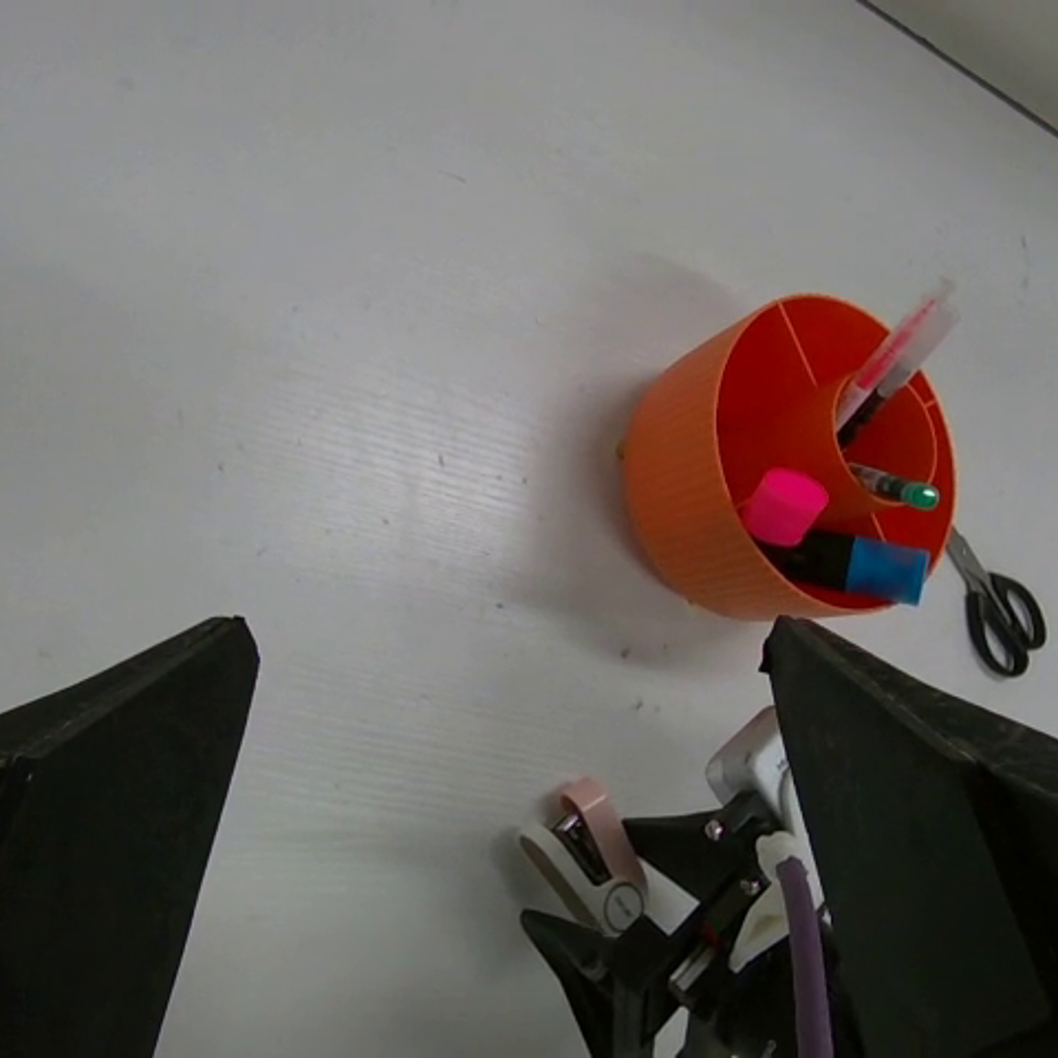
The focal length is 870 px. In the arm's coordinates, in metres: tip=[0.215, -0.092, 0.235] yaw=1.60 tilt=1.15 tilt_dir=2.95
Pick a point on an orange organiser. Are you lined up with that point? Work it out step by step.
Orange organiser: pixel (704, 474)
Spot straight below the gripper: (283, 688)
Offset right in the image: about 0.153 m
Offset up in the image: about 0.087 m
Image right, in the arm's axes = (cos(yaw), sin(yaw)) = (cos(1.60), sin(1.60)) = (-0.029, 1.000)
Image up, in the arm's axes = (-sin(yaw), cos(yaw)) = (-1.000, -0.029)
Move = offset right * image right + offset up * image up = 0.153 * (-0.029, 1.000) + 0.087 * (-1.000, -0.029) = (-0.091, 0.150) m
New position = tip + move = (0.215, -0.092) + (-0.091, 0.150) = (0.124, 0.058) m
Distance to move = sqrt((-0.091)^2 + 0.150^2) = 0.175 m
Lined up (within 0.02 m)? 0.175 >= 0.02, so no
